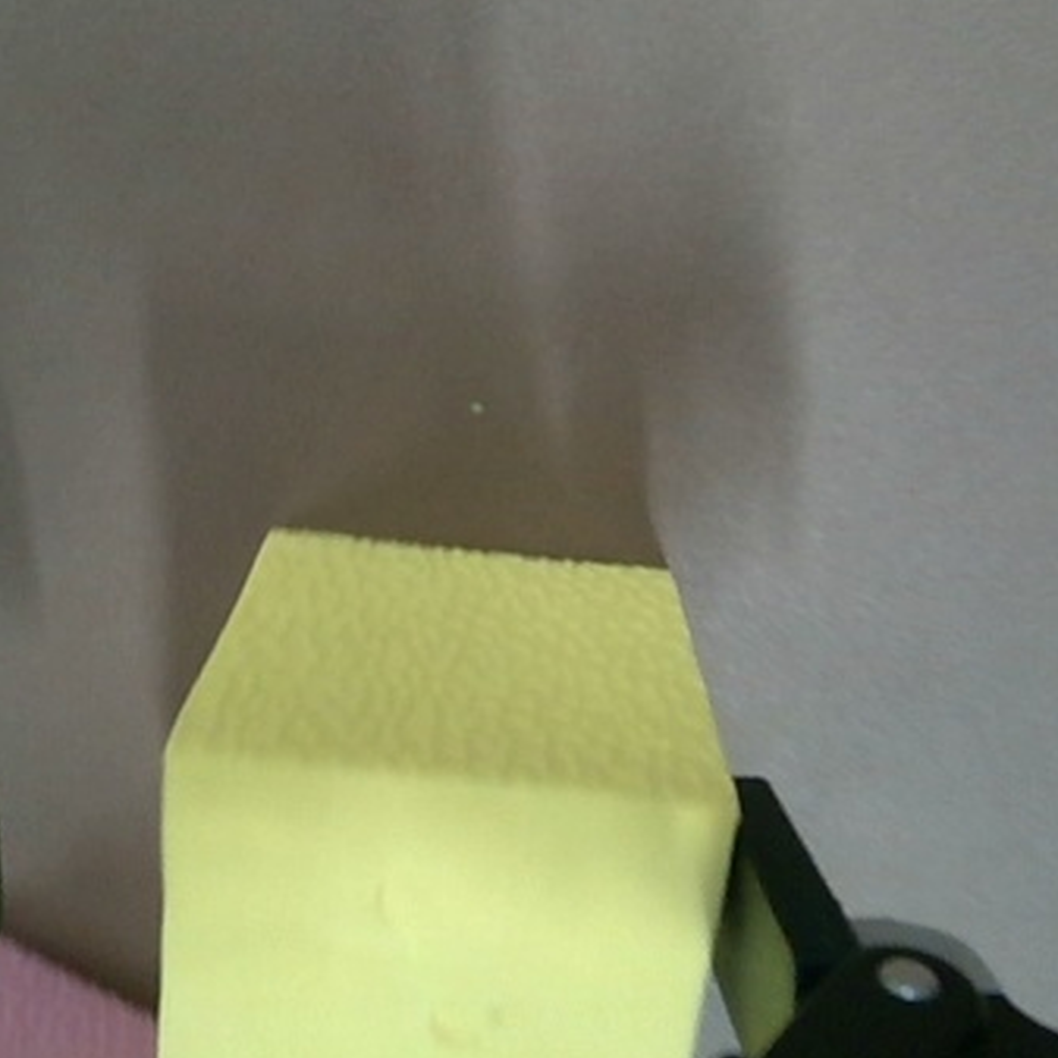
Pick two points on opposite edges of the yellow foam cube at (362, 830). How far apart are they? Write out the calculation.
Physical size ~ 5.9 cm
Endpoints: (164, 827), (729, 838)
Apparent size = sqrt((729 - 164)**2 + (838 - 827)**2) = 565 px
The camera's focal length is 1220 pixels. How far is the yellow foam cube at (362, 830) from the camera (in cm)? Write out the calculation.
Depth = focal length * physical size / apparent size = 1220 * 5.9 / 565 = 12.7 cm
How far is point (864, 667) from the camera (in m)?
0.182
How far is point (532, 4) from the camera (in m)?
0.160
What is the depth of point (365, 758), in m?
0.128
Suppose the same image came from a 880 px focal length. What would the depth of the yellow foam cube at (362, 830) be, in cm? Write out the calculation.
Depth = focal length * physical size / apparent size = 880 * 5.9 / 565 = 9.2 cm
